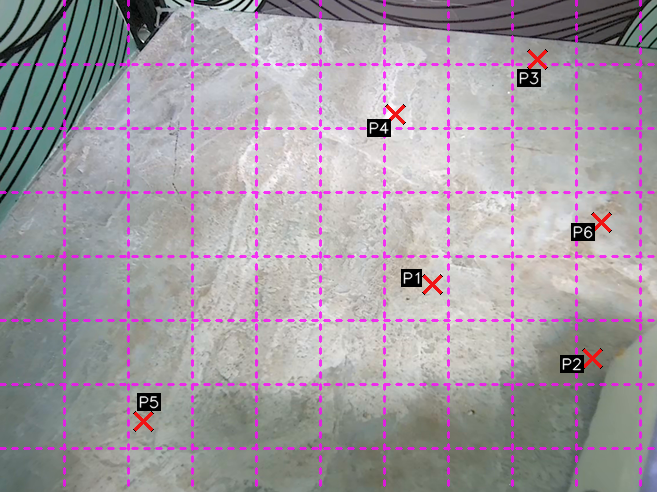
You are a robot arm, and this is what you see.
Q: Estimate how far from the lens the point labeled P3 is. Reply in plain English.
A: 311 mm from the camera.
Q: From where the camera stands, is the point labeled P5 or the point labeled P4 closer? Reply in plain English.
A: the point labeled P5
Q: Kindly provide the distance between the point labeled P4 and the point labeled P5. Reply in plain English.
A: Looks like 225 mm.
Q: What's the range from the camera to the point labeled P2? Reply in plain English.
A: 155 mm from the camera.
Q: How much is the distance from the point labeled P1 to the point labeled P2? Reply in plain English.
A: They're about 79 mm apart.
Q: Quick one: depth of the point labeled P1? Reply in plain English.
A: Approximately 189 mm.
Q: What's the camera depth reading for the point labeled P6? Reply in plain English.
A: Its depth is about 202 mm.
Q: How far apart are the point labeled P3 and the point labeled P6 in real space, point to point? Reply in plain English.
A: Around 171 mm, point to point.
